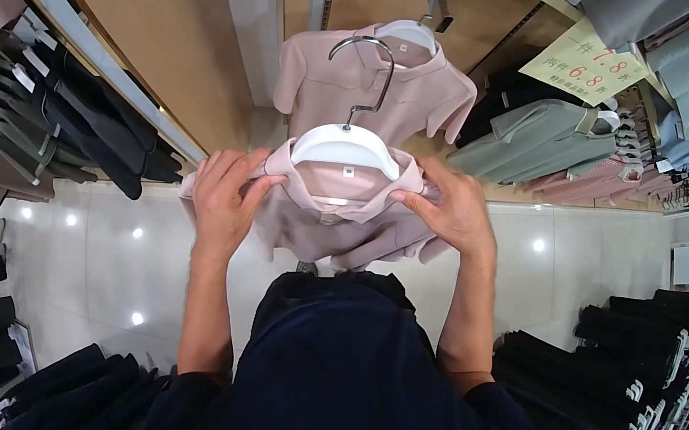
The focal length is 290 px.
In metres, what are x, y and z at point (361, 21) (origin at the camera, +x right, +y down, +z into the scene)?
(0.054, -0.573, 0.732)

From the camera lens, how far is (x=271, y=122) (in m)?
1.586

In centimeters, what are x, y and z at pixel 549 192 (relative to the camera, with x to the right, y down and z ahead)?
(131.1, -12.0, 153.6)

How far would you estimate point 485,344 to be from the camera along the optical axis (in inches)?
14.45

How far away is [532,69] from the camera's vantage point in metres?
0.439

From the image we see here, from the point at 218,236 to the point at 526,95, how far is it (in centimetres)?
113.8

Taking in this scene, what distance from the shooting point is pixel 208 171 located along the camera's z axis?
316 mm

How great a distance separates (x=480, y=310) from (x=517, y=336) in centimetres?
173.5

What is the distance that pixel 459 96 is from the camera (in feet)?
2.007

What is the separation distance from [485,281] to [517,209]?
1794mm

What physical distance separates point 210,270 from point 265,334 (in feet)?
0.443

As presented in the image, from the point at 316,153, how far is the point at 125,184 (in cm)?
58.1

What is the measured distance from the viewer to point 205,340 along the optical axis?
1.138 ft

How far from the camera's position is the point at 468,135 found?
122.1 centimetres

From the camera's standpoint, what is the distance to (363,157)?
0.950ft

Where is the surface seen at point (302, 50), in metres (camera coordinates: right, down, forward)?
(-0.086, -0.340, 0.534)

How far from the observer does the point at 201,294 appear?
1.106ft

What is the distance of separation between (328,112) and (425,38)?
1.297 feet
